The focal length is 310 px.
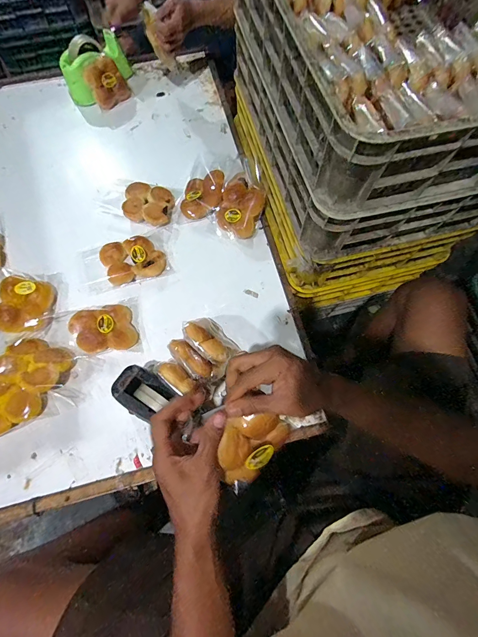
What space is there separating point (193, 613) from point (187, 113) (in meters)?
1.091

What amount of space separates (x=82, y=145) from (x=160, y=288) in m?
0.511

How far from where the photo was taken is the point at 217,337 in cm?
61.3

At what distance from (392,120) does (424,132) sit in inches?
2.57

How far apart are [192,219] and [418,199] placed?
0.493 meters

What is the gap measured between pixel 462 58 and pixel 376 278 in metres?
0.419

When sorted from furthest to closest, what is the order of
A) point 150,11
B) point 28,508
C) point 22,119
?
1. point 22,119
2. point 150,11
3. point 28,508

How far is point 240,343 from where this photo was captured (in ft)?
2.226

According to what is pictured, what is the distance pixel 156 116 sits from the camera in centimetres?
91.2

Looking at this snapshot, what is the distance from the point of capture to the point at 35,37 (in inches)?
54.20

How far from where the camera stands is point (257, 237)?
763 mm

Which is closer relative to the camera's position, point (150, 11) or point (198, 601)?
point (198, 601)

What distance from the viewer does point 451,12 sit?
61.3 centimetres

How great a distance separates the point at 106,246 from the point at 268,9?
20.86 inches

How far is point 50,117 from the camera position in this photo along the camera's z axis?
92.2 cm

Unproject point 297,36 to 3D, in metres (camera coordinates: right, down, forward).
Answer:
(0.080, -0.382, 0.419)

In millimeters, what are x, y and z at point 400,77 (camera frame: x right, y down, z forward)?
(233, -349, 447)

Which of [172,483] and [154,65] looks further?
[154,65]

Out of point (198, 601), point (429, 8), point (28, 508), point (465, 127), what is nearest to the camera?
point (198, 601)

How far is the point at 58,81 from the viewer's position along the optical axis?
970mm

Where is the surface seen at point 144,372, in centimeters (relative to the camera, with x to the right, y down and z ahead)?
(-16.9, 9.6, 55.2)

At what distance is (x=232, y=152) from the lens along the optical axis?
84.1cm

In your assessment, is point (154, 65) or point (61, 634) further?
point (154, 65)
